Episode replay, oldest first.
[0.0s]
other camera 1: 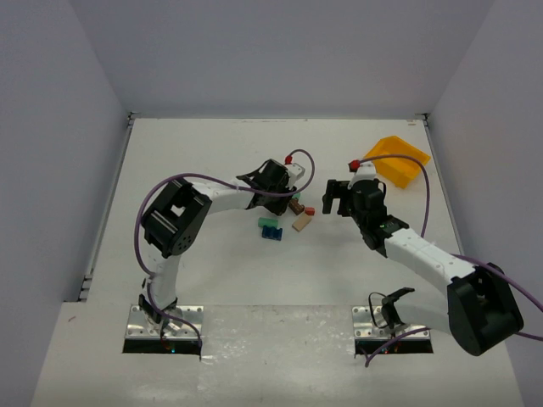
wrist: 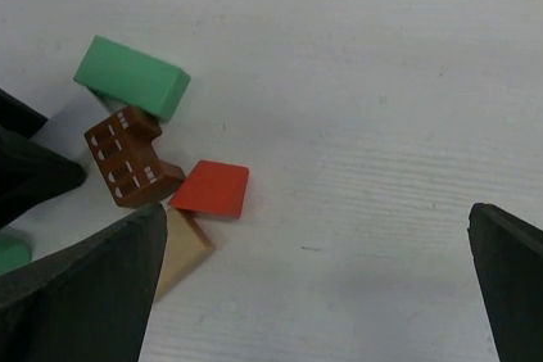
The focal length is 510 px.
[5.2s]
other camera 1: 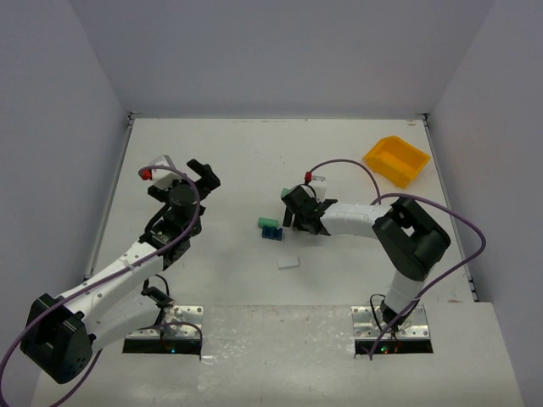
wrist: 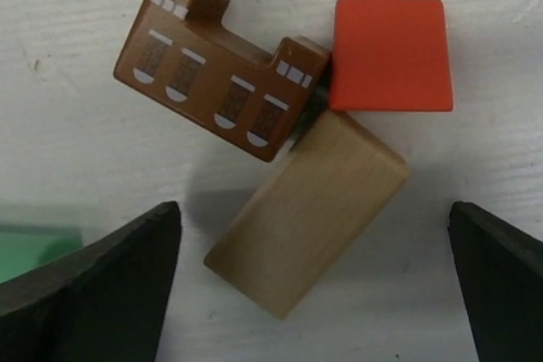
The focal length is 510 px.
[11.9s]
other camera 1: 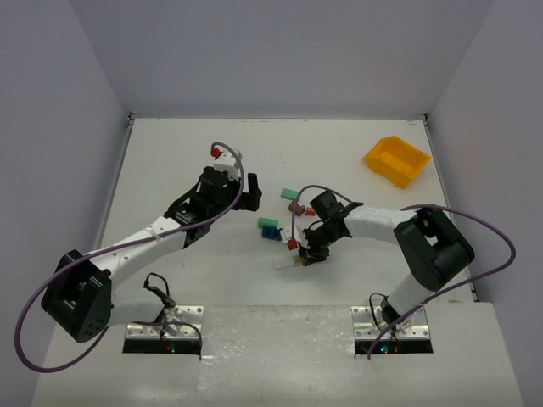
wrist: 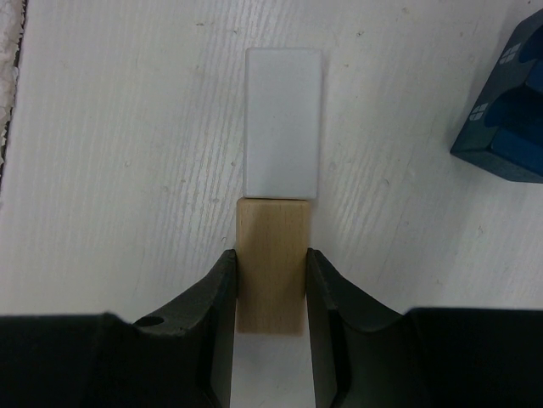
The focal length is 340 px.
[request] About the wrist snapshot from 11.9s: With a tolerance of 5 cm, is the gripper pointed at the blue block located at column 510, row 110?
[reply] Nope
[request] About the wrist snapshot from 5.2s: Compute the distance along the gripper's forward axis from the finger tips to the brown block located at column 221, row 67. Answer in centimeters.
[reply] 0.7 cm from the fingertips.
